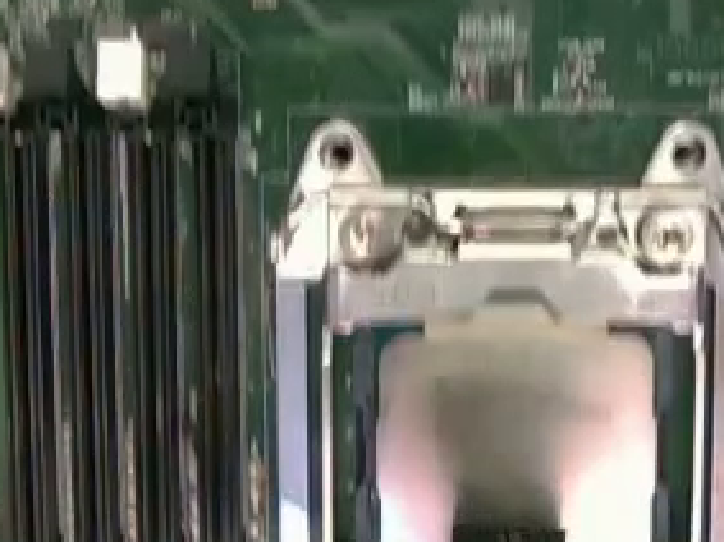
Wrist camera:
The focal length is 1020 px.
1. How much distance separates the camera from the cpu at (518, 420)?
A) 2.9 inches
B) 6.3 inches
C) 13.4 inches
B
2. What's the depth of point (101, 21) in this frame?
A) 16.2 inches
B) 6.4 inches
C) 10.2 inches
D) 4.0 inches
B
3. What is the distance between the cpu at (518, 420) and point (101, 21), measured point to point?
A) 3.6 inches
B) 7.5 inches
A
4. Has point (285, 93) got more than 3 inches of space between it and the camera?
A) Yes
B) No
A
